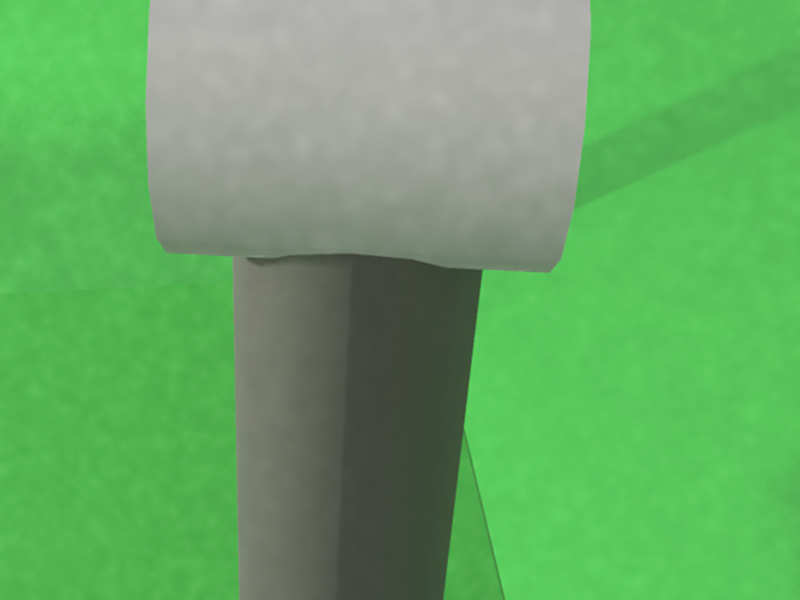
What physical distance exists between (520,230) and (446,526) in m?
0.153

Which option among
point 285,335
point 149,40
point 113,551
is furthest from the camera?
point 113,551

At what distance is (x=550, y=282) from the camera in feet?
6.969

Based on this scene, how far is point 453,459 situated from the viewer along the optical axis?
47.0 cm

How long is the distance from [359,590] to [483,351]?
1.533 metres

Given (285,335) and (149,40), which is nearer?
(149,40)

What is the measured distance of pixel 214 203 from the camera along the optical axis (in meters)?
0.367

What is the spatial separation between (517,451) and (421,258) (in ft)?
4.929

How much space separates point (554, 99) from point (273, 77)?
0.069 m

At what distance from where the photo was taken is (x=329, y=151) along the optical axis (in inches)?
14.05

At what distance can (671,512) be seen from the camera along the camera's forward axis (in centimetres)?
181.1

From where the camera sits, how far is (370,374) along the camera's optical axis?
41.8 centimetres

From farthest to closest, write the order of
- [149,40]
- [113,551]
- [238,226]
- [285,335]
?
[113,551]
[285,335]
[238,226]
[149,40]

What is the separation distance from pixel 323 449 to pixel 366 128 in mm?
123

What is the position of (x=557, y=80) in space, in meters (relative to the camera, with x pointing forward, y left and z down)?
(0.353, -0.039, -0.054)

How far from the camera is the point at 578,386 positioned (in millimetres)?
1967

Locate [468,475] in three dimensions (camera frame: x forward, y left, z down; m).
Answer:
(0.957, -0.046, 0.117)

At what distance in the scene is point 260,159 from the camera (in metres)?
0.358

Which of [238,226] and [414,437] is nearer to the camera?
[238,226]

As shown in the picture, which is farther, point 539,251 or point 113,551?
point 113,551

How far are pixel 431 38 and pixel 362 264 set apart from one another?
0.231 feet

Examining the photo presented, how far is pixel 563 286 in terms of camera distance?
2.119m

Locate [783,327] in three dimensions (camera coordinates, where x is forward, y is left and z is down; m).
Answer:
(2.080, -0.557, 0.040)
